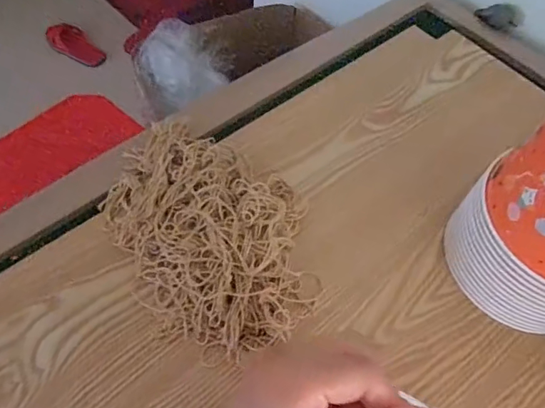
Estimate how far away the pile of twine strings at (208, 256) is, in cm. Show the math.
Endpoints: (157, 123), (267, 346)
Physical span ≈ 25.2 cm
Span in the image = √((267 − 157)² + (346 − 123)²) = 249 px
Focal length ≈ 480 px
Depth = focal length × physical span / span in the image = 480 × 25.2 / 249 = 48.6 cm
